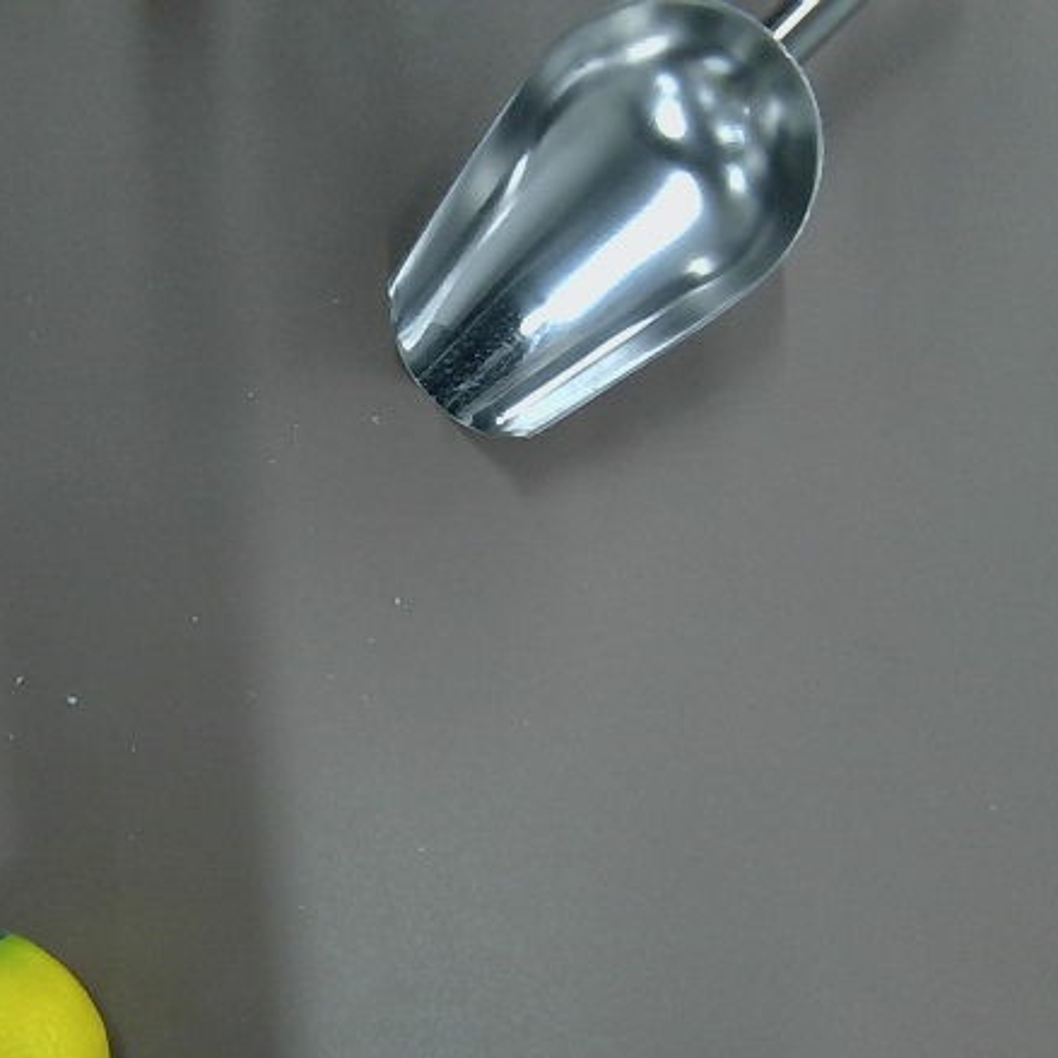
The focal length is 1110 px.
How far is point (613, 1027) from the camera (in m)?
0.388
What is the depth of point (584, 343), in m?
0.358
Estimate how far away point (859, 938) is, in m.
0.386
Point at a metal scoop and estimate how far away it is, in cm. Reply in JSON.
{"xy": [647, 174], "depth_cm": 35.5}
